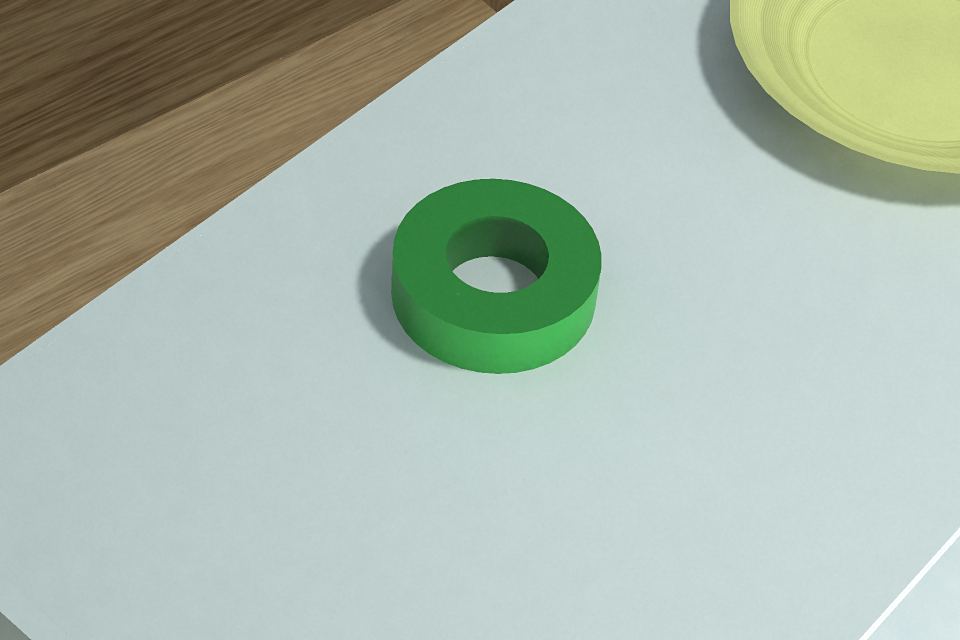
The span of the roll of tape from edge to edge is 0.063m.
